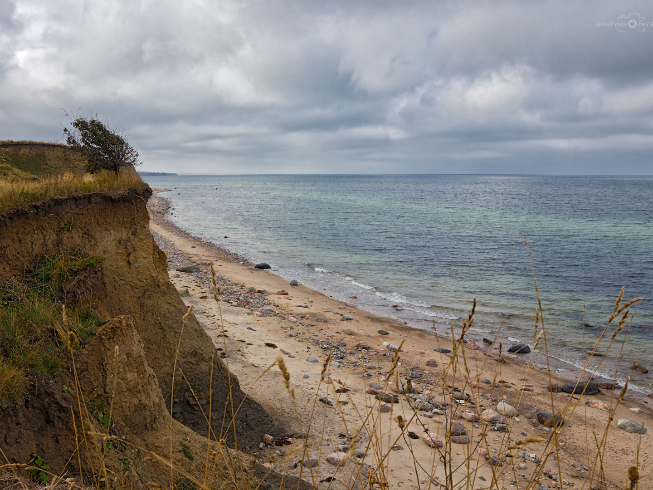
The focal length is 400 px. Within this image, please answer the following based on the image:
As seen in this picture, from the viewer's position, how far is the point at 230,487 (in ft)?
16.2

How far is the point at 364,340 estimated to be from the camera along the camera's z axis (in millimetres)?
14454

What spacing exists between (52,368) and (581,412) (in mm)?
12323

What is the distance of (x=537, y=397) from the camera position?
38.9 feet

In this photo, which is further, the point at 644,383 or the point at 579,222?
the point at 579,222

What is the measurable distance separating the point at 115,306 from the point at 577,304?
2104 centimetres

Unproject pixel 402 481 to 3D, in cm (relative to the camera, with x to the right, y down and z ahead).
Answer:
(127, 398, 678)

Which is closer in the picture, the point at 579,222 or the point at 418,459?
the point at 418,459

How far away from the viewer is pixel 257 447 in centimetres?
694

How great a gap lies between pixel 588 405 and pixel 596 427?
1520 millimetres

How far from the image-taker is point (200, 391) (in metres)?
7.16

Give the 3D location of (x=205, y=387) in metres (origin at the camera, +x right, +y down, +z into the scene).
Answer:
(-2.22, 2.59, 7.21)

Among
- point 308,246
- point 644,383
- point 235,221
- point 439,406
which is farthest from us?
point 235,221

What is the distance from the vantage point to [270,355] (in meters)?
11.6

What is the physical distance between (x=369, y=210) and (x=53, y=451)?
6400cm

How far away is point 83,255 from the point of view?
6772 millimetres

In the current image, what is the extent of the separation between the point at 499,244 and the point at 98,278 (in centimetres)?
3630

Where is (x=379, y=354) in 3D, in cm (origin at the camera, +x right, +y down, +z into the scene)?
(178, 370, 1358)

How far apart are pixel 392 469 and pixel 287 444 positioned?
1871 mm

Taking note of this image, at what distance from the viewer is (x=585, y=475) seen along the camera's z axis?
8.21 meters

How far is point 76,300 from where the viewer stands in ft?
19.2

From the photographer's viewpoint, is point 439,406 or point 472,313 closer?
point 472,313

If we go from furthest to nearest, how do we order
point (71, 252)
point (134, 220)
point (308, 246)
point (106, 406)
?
1. point (308, 246)
2. point (134, 220)
3. point (71, 252)
4. point (106, 406)
